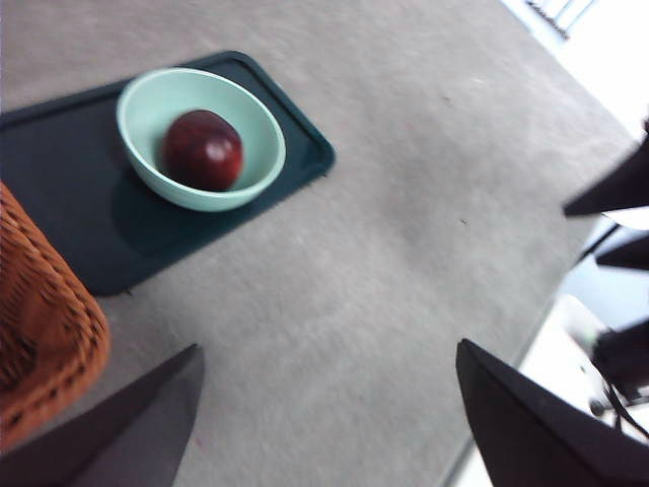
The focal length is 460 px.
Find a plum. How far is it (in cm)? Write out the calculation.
Pixel: (203, 149)
Endpoints: (165, 135), (242, 165)
Span in pixels = √((242 - 165)² + (165 - 135)²) = 83 px
True span ≈ 6.1 cm
Distance = focal length · true span / span in pixels = 460 · 6.1 / 83 = 33.8 cm
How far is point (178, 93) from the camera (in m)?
0.38
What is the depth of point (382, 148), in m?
0.51
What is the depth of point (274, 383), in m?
0.34
